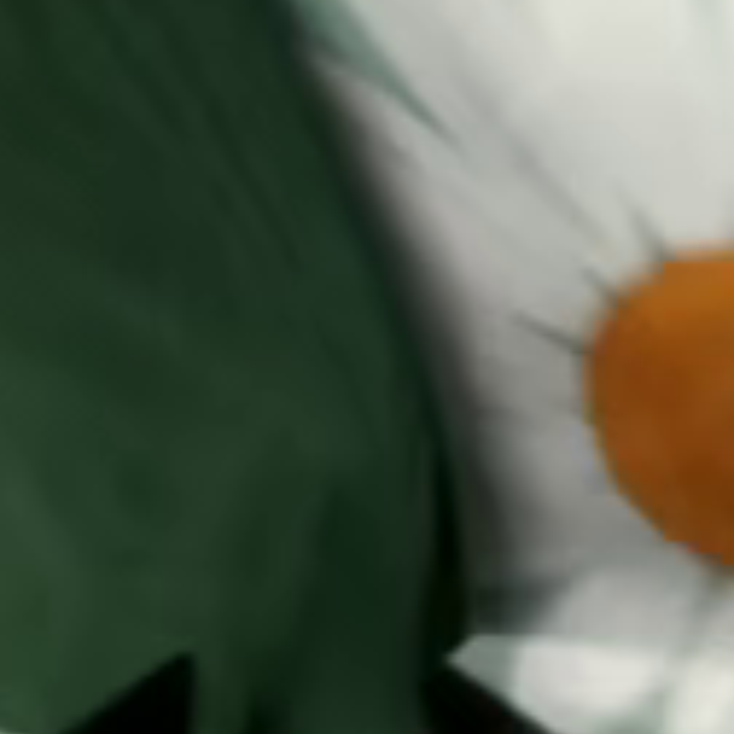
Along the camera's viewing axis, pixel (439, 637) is 7.5 in out.
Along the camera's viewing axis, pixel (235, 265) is 6.4 in out.
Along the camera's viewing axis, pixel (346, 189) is 5.9 in out.
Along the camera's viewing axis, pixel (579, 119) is 5.0 in out.
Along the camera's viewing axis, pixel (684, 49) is 4.6 in out.
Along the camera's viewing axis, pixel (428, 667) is 7.5 in out.
